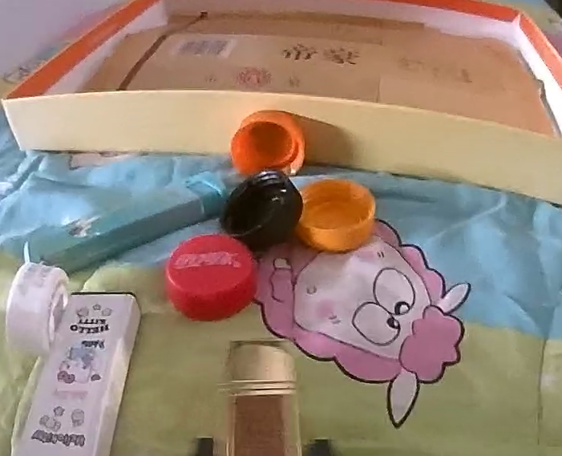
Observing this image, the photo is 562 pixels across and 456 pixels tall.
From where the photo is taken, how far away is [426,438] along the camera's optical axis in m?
0.123

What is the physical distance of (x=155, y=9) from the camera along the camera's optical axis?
1.241 ft

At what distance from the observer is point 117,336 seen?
0.459 ft

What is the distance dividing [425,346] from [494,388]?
0.026m

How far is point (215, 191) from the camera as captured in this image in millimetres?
189

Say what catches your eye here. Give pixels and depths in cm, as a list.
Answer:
- teal flat packet (125, 230): 17.7 cm
- black cap (263, 210): 17.4 cm
- amber-orange cap (337, 214): 17.9 cm
- white Hello Kitty carton (77, 418): 11.8 cm
- deeper orange cap (269, 142): 20.7 cm
- white round cap (34, 306): 13.2 cm

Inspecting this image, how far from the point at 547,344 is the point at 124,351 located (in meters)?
0.137

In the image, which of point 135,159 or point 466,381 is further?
point 135,159

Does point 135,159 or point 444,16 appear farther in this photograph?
point 444,16

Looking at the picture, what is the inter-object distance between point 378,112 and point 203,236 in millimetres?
87

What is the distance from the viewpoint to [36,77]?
247 millimetres

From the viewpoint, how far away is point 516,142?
18.8cm

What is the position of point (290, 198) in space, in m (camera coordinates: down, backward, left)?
(-0.010, -0.171, -0.003)

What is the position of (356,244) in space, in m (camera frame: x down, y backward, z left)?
(0.005, -0.175, -0.027)

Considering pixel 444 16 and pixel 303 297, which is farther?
pixel 444 16

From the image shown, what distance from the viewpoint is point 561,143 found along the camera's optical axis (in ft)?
0.598

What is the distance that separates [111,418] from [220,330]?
45mm

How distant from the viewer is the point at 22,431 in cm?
11.5
